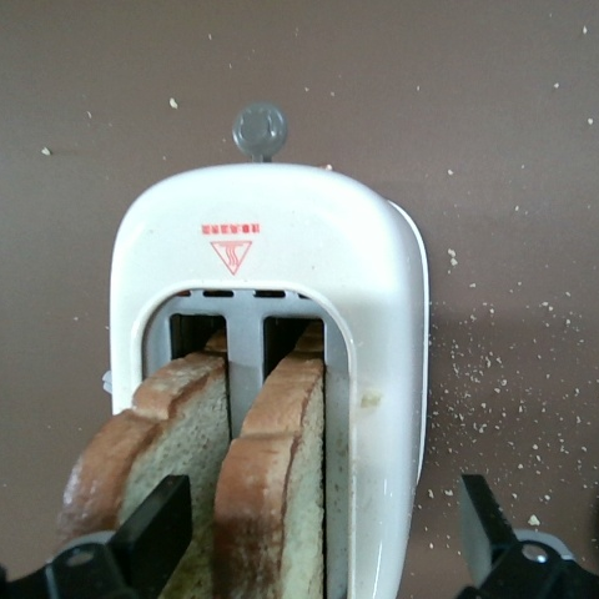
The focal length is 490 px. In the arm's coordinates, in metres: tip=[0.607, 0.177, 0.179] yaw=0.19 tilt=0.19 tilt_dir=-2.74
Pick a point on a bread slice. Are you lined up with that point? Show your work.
Bread slice: pixel (278, 481)
Spot straight below the gripper: (325, 487)
Offset right in the picture ≈ -0.005 m
Offset up in the picture ≈ 0.017 m
Picture right, in the arm's axes = (cos(yaw), sin(yaw)) = (cos(0.19), sin(0.19)) = (0.982, 0.189)
Picture up, in the arm's axes = (-sin(yaw), cos(yaw)) = (-0.189, 0.982)
Move = offset right × picture right + offset up × picture up = -0.005 × (0.982, 0.189) + 0.017 × (-0.189, 0.982) = (-0.008, 0.016) m
Target = tip + move = (0.607, 0.177) + (-0.008, 0.016) = (0.599, 0.193) m
Length of the move = √((-0.008)² + 0.016²) = 0.018 m
Lined up (within 0.02 m)? 0.018 < 0.02, so yes
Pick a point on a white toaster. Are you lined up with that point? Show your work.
White toaster: pixel (271, 270)
Spot straight below the gripper: (325, 487)
Offset right in the picture ≈ -0.027 m
Offset up in the picture ≈ 0.072 m
Picture right, in the arm's axes = (cos(yaw), sin(yaw)) = (cos(0.19), sin(0.19)) = (0.982, 0.189)
Picture up, in the arm's axes = (-sin(yaw), cos(yaw)) = (-0.189, 0.982)
Move = offset right × picture right + offset up × picture up = -0.027 × (0.982, 0.189) + 0.072 × (-0.189, 0.982) = (-0.040, 0.066) m
Target = tip + move = (0.607, 0.177) + (-0.040, 0.066) = (0.567, 0.243) m
Length of the move = √((-0.040)² + 0.066²) = 0.077 m
Lined up (within 0.02 m)? 0.077 ≥ 0.02, so no
